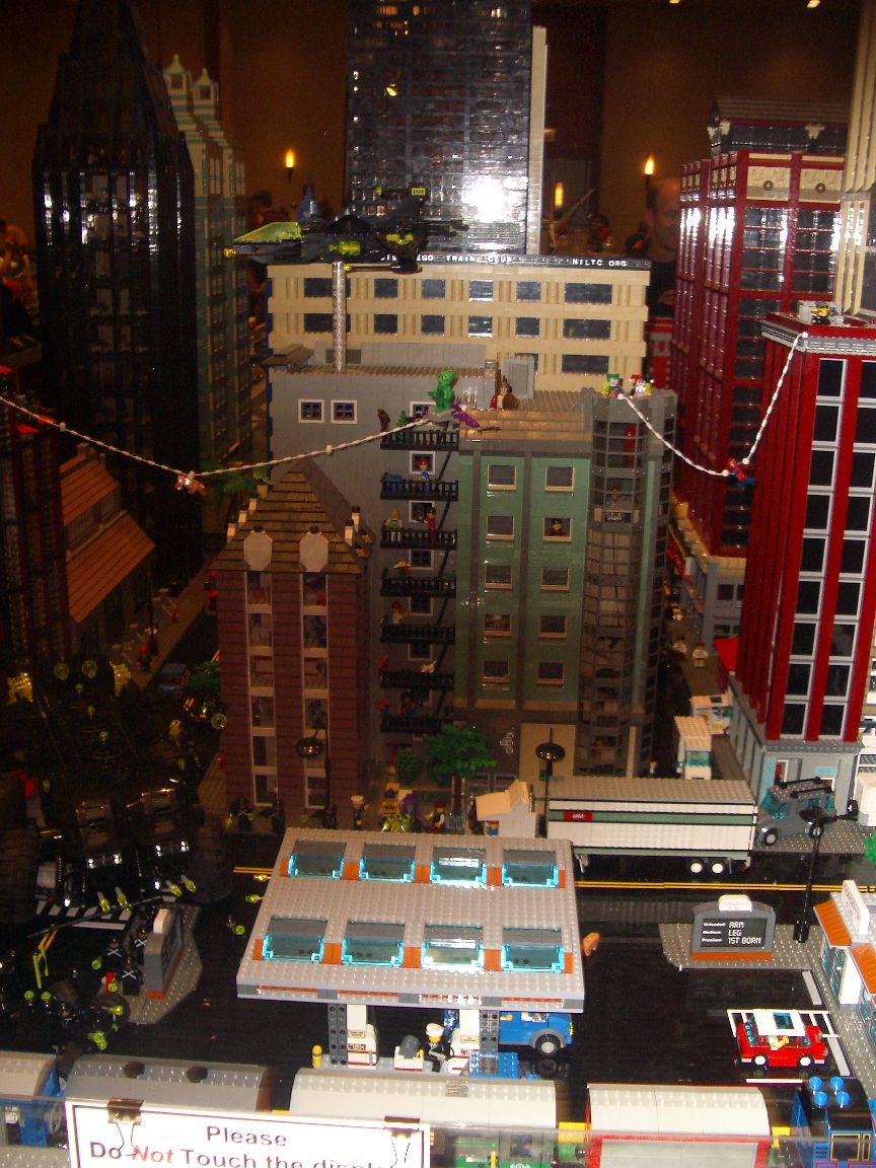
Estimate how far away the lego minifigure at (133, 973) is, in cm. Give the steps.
Edges: (132, 955), (131, 996)
Physical size ~ 4.0 cm
Size in the image = sqrt((132 - 131)**2 + (996 - 955)**2) = 41 px
Focal length ~ 1180 px
Distance = focal length * physical size / size in the image = 1180 * 4.0 / 41 = 115.1 cm
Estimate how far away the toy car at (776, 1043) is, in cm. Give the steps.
Edges: (735, 1039), (826, 1039)
Physical size ~ 8.3 cm
Size in the image = 826 - 735 = 91 px
Distance = focal length * physical size / size in the image = 1180 * 8.3 / 91 = 107.6 cm
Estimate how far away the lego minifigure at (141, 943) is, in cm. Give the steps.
Edges: (145, 926), (137, 964)
Physical size ~ 3.9 cm
Size in the image = sqrt((145 - 137)**2 + (964 - 926)**2) = 39 px
Distance = focal length * physical size / size in the image = 1180 * 3.9 / 39 = 118.0 cm
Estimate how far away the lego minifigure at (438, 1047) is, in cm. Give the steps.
Edges: (438, 1023), (439, 1071)
Physical size ~ 4.3 cm
Size in the image = sqrt((439 - 438)**2 + (1071 - 1023)**2) = 48 px
Distance = focal length * physical size / size in the image = 1180 * 4.3 / 48 = 105.7 cm
